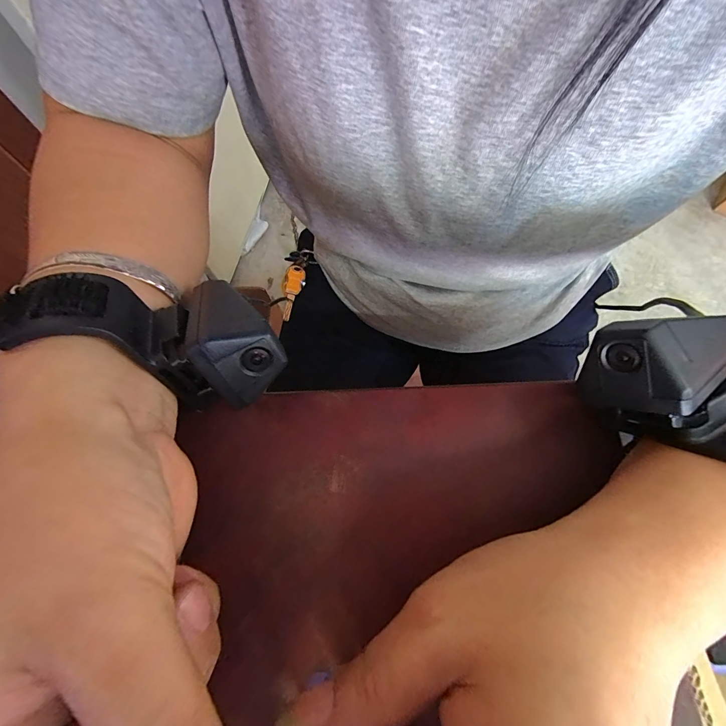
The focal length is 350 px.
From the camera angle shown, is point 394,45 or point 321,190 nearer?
point 394,45

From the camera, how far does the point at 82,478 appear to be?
0.086m

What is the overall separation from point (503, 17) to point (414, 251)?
12.1 cm

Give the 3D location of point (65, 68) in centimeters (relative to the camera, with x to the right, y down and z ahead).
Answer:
(-14.6, -14.4, 17.1)

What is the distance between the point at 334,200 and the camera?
8.81 inches

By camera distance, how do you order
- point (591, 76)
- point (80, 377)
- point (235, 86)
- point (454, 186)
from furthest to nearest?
1. point (235, 86)
2. point (454, 186)
3. point (591, 76)
4. point (80, 377)

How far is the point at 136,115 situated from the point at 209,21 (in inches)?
2.38

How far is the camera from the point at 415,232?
21.5cm

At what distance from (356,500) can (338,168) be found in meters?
0.174

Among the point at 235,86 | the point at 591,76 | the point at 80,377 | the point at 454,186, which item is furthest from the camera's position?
the point at 235,86

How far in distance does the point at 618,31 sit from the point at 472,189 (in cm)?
7.1

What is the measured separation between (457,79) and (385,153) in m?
0.044

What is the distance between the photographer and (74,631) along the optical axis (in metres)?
0.069

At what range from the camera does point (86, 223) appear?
0.155m

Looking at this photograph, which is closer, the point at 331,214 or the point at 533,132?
the point at 533,132

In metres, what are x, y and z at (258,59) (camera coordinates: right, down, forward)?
(-0.052, -0.152, 0.174)

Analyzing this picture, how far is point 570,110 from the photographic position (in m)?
0.146

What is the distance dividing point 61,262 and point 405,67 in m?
0.162

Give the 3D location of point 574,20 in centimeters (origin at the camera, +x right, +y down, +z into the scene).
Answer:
(7.6, -12.2, 12.4)

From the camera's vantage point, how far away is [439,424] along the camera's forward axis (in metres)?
0.158

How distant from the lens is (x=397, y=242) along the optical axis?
0.237 metres

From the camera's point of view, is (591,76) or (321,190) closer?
(591,76)

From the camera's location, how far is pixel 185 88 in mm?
188
